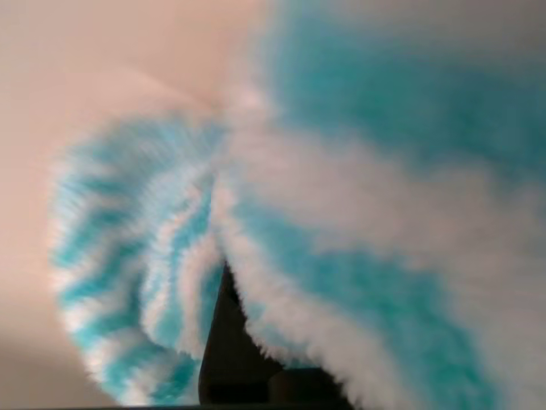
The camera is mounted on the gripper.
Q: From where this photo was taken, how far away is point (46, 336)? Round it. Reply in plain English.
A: It's about 20 cm away.
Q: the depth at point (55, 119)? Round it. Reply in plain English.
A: 18 cm from the camera.
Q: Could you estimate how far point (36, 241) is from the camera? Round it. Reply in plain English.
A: Estimated at 19 cm.
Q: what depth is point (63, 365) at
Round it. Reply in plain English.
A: 20 cm, roughly.
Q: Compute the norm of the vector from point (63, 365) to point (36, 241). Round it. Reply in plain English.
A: Just about 7 cm.
